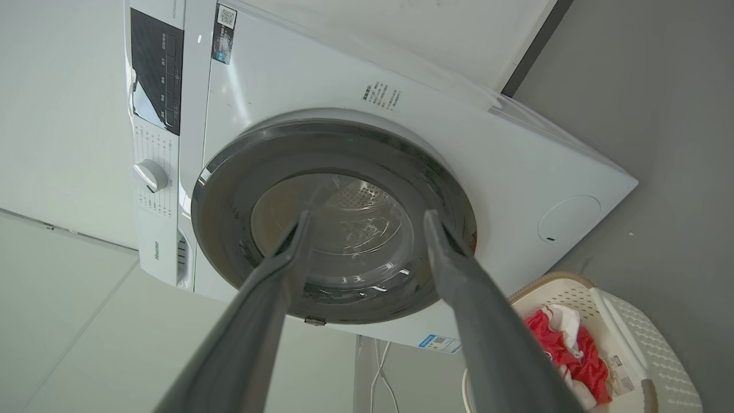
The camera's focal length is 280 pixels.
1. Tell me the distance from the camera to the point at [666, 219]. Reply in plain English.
17.3 in or so.
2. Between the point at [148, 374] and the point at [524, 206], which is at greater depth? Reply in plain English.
The point at [148, 374] is more distant.
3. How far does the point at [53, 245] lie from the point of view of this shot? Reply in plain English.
That's 50.6 in.
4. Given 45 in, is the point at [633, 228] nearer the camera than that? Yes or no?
yes
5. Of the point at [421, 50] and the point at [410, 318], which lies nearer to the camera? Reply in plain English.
The point at [410, 318], it seems.
